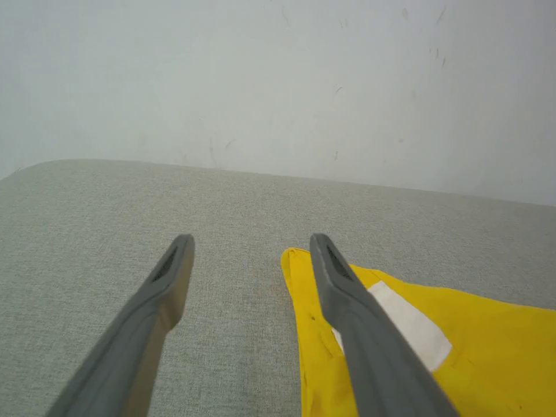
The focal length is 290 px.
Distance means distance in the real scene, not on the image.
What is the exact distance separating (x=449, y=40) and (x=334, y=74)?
20.8cm

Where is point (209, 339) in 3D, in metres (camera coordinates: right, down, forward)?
(-0.047, 0.089, 0.193)

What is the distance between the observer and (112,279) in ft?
0.739

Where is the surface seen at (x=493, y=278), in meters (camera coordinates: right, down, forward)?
(0.203, 0.066, 0.276)

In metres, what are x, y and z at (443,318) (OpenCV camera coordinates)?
(0.126, 0.084, 0.223)

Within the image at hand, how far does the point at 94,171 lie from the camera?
395mm

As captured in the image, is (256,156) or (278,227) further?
(256,156)

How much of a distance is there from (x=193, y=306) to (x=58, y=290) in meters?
0.108

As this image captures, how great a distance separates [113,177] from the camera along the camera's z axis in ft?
1.255

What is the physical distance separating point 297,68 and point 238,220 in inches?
13.57

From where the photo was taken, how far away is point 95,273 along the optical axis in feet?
0.751

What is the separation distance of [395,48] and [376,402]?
1.919ft

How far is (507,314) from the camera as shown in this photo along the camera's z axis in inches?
9.16

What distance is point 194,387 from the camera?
17.0cm

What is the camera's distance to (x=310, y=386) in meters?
0.175

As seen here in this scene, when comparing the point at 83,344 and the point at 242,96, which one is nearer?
the point at 83,344

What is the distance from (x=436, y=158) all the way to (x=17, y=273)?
70.5 cm

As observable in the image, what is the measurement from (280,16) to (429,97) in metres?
0.320

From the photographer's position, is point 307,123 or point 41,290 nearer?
point 41,290

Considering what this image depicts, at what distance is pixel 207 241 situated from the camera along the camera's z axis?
275 mm

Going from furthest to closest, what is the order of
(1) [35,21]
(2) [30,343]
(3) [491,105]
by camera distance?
(3) [491,105], (1) [35,21], (2) [30,343]

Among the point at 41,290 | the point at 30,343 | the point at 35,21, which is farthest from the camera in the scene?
the point at 35,21

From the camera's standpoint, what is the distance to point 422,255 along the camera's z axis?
292mm
